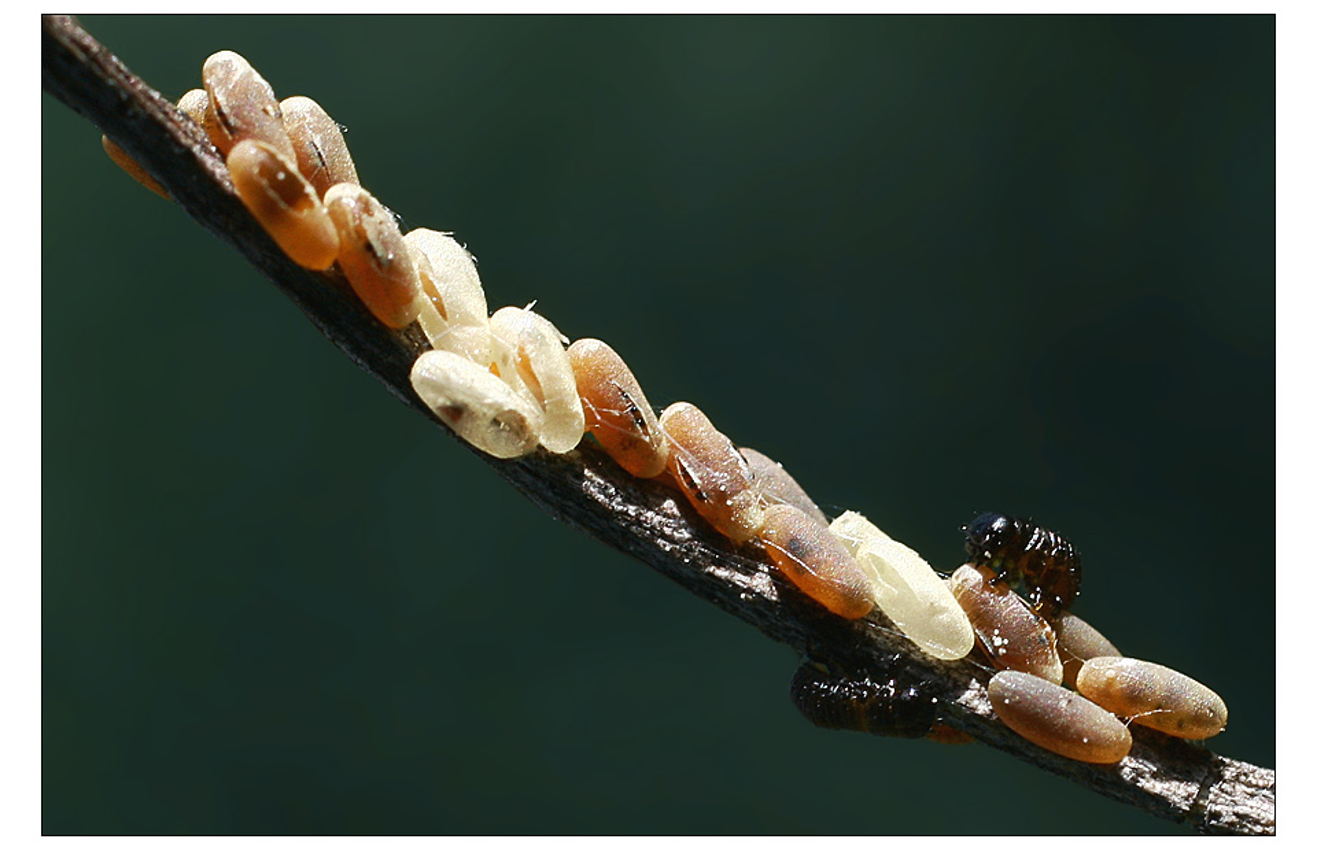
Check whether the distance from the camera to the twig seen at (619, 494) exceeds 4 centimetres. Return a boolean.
false
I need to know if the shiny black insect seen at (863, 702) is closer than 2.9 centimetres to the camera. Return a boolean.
true
